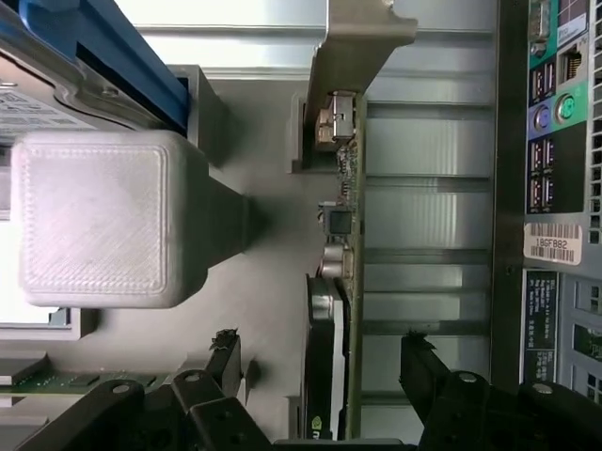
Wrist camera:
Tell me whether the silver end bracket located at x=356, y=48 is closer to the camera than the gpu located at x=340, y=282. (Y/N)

Y

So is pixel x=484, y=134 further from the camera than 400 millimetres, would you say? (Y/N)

N

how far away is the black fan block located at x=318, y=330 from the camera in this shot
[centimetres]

roughly 12.3 centimetres

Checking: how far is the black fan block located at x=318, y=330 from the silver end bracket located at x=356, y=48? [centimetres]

roughly 8.5 centimetres

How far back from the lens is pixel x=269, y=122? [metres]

roughly 0.198 metres

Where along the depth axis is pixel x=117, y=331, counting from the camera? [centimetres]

roughly 19.9 centimetres

